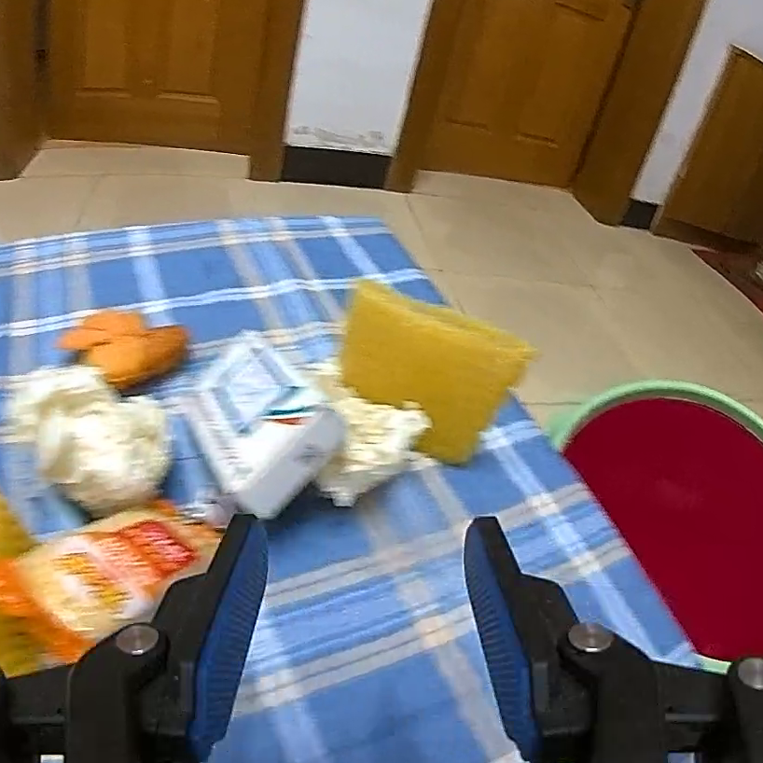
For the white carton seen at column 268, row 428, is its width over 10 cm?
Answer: Nope.
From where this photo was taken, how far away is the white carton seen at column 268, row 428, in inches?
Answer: 8.2 in.
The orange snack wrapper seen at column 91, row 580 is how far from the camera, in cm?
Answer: 15.3 cm.
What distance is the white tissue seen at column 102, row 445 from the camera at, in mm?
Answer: 193 mm.
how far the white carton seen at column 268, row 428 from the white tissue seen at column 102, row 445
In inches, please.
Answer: 2.5 in.
